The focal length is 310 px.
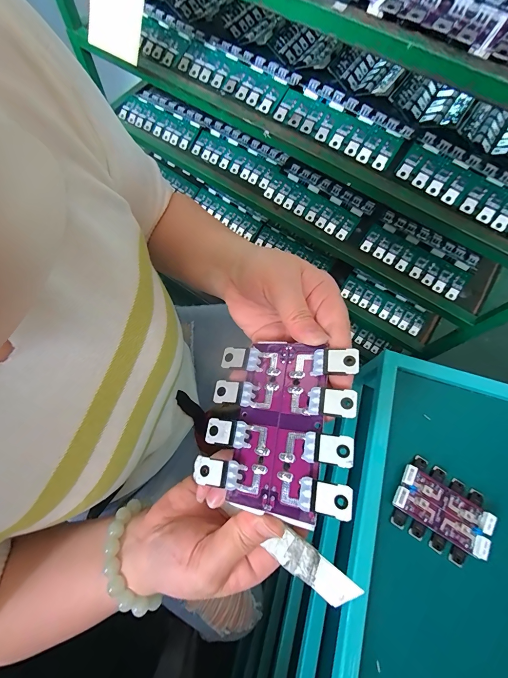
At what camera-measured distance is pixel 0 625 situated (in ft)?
0.779

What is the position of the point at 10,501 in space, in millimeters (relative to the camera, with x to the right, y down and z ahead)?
(-150, 100, 177)

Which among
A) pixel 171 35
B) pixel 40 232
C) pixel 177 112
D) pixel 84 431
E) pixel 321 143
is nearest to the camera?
pixel 40 232

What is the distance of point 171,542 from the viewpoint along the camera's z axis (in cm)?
18.9

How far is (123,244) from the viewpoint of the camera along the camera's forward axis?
22.9cm

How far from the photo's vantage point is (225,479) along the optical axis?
18.2 centimetres

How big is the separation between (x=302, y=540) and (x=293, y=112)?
0.520m

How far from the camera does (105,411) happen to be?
229 mm

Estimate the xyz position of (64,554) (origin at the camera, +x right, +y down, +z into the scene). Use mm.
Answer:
(-156, 177, 238)

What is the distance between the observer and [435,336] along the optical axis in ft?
2.260

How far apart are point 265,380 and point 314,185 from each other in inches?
19.87

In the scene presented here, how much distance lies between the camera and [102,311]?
0.213m

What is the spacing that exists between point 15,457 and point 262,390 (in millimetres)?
159

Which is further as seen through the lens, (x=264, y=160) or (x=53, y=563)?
(x=264, y=160)

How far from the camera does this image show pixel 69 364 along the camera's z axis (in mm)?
202

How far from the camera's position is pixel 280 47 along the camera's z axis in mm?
514

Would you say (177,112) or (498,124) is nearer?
(498,124)

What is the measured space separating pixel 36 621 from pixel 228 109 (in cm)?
62.8

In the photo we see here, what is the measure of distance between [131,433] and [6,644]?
203 mm

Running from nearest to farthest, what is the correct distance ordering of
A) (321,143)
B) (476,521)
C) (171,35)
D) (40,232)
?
(40,232), (476,521), (321,143), (171,35)

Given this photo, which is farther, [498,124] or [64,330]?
[498,124]

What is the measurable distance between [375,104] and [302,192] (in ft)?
0.522

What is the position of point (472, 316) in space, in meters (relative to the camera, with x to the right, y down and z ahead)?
(0.352, -0.034, 0.532)
